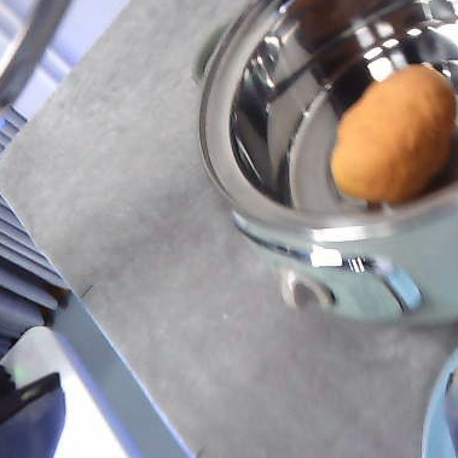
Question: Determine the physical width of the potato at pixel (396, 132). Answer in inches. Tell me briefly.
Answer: About 2.6 inches.

